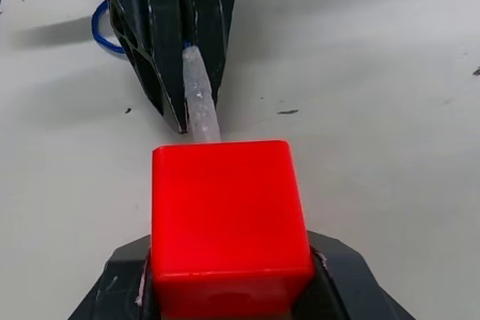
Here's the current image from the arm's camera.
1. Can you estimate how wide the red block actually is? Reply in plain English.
The width across the red block works out to 28 mm.
